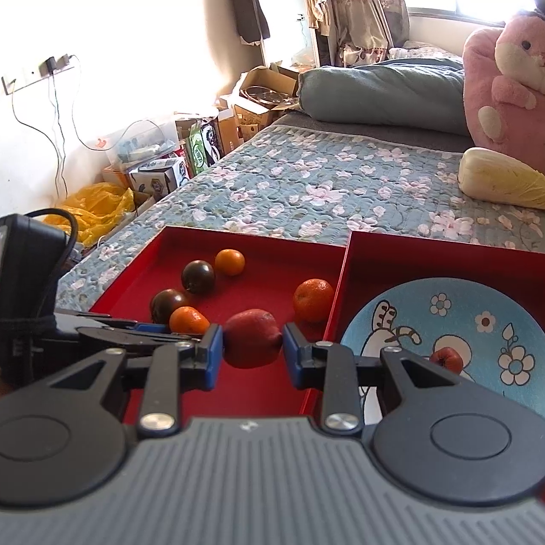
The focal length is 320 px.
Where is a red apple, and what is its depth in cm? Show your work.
Pixel: (252, 338)
Opposite edges: (251, 309), (253, 368)
Size in pixels = √((253 − 251)² + (368 − 309)²) = 59 px
True size ≈ 2.6 cm
Distance from the camera = focal length × true size ÷ size in pixels = 320 × 2.6 ÷ 59 = 14.1 cm
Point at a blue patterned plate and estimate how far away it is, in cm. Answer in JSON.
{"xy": [501, 375], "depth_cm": 19.2}
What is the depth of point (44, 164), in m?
1.061
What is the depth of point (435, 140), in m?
0.585
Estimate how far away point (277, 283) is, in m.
0.338
